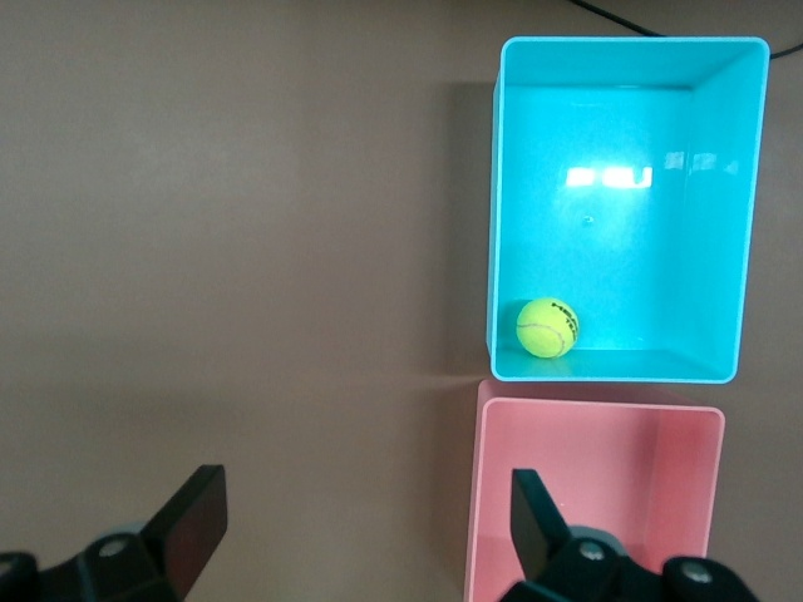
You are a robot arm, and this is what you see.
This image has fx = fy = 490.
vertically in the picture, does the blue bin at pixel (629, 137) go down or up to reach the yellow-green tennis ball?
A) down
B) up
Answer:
A
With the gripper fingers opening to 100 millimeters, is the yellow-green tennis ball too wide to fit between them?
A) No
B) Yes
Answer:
A
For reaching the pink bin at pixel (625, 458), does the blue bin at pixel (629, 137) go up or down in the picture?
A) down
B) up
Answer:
A
